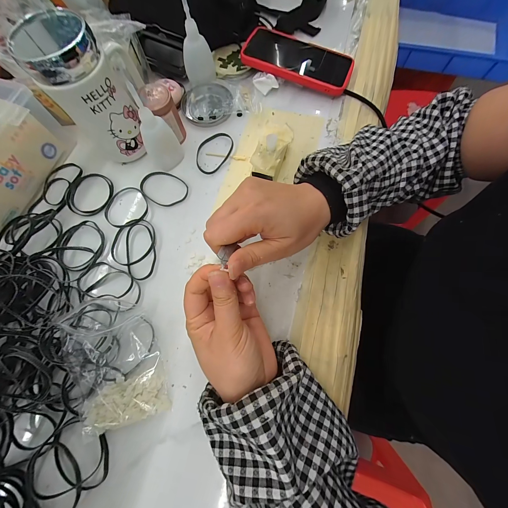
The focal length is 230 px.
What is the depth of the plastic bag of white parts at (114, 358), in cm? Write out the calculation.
Edges: (96, 298), (131, 424)
Physical span ≈ 14.1 cm
Apparent span = √((131 - 96)² + (424 - 298)²) = 131 px
Distance = focal length × physical span / apparent span = 230 × 14.1 / 131 = 24.8 cm
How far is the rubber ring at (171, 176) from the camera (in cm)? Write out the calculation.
Edges: (139, 188), (188, 188)
Physical span ≈ 6.8 cm
Apparent span = 188 - 139 = 49 px
Distance = focal length × physical span / apparent span = 230 × 6.8 / 49 = 31.9 cm
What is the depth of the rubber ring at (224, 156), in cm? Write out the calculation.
Edges: (228, 134), (198, 169)
Physical span ≈ 6.7 cm
Apparent span = √((228 - 198)² + (169 - 134)²) = 46 px
Distance = focal length × physical span / apparent span = 230 × 6.7 / 46 = 33.5 cm
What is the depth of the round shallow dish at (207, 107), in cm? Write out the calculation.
Edges: (181, 103), (233, 103)
Physical span ≈ 8.1 cm
Apparent span = 233 - 181 = 52 px
Distance = focal length × physical span / apparent span = 230 × 8.1 / 52 = 35.8 cm
